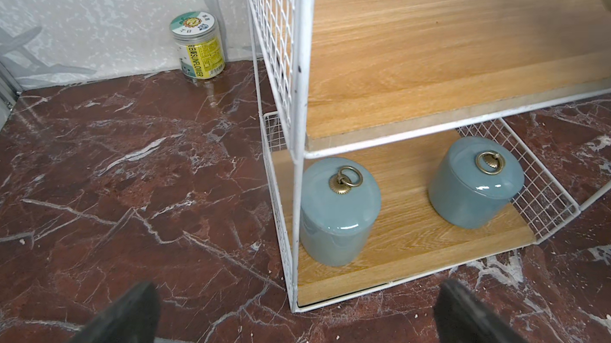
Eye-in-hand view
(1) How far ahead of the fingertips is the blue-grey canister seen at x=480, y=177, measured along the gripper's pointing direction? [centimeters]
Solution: 18.4
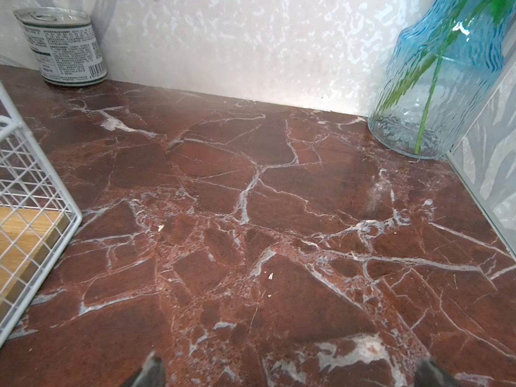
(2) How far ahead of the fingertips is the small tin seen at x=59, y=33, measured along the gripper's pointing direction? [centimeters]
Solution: 28.9
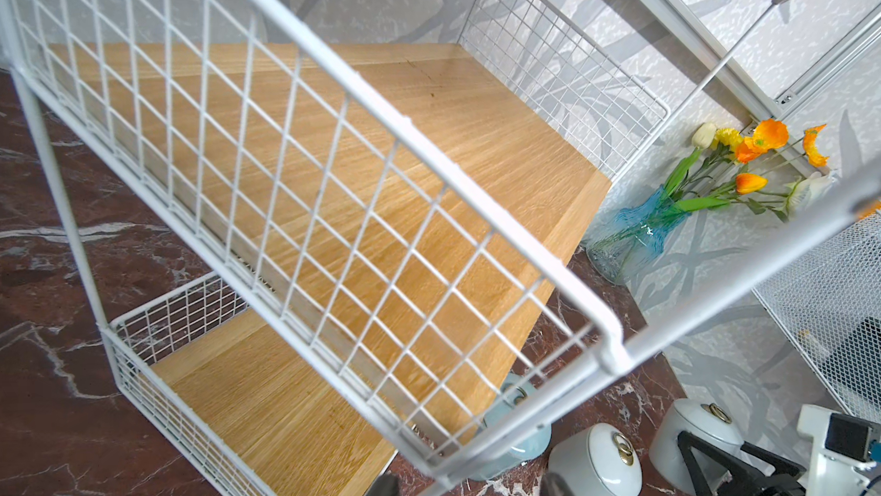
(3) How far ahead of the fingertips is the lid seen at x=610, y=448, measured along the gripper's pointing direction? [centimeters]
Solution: 20.1
